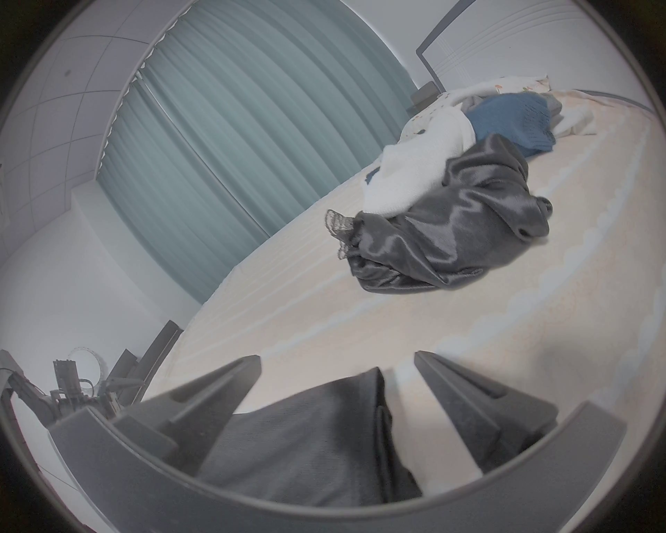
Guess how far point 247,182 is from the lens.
Maybe 132.5 centimetres.
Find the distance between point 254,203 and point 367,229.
Straight line: 152.7 centimetres.
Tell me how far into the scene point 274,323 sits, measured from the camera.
Its depth is about 25.9 centimetres.
